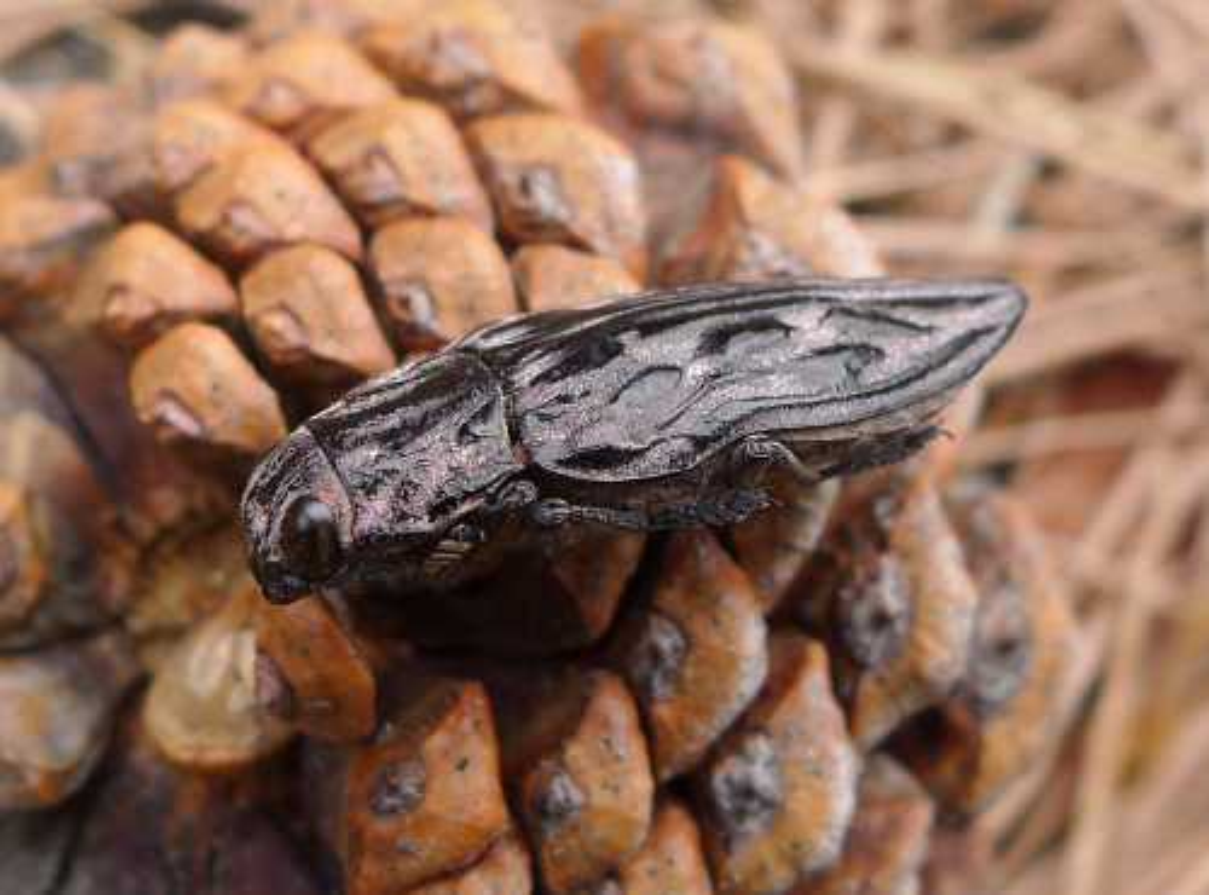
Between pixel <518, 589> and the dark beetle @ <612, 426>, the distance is 0.9 centimeters.
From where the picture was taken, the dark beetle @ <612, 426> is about 7.8 centimeters away.
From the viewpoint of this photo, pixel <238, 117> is 9.2 centimeters away.
